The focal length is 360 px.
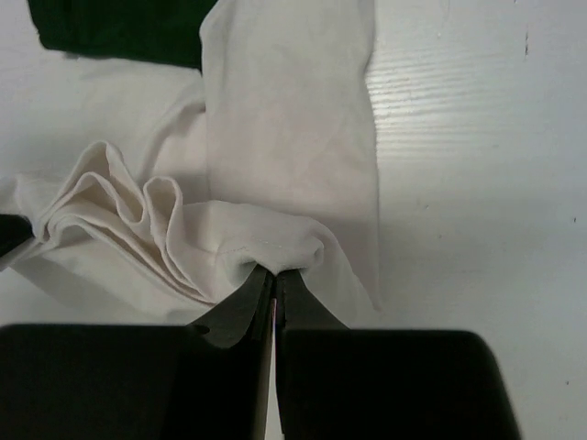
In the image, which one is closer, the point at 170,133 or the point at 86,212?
the point at 86,212

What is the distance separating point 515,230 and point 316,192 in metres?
0.135

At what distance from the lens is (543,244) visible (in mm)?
233

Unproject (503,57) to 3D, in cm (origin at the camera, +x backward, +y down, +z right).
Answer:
(-22.1, -10.5, 13.0)

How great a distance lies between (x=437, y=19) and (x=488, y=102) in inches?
2.42

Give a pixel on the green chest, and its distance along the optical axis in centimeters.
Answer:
(120, 27), 26.1 centimeters

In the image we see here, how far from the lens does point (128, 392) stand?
0.099 ft

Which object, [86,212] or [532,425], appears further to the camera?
[532,425]

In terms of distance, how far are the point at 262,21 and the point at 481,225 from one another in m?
0.206

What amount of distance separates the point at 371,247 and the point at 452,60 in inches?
5.27

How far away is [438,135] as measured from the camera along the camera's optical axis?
0.779ft

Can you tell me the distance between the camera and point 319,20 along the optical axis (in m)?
0.243

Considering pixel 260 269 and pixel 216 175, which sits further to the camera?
pixel 216 175

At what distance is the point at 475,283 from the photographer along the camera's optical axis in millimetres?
248

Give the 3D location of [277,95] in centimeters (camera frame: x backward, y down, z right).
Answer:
(-25.8, -9.3, -1.2)

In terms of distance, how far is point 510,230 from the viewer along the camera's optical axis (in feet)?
0.777

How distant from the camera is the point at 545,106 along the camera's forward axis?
220mm

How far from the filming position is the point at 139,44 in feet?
0.860
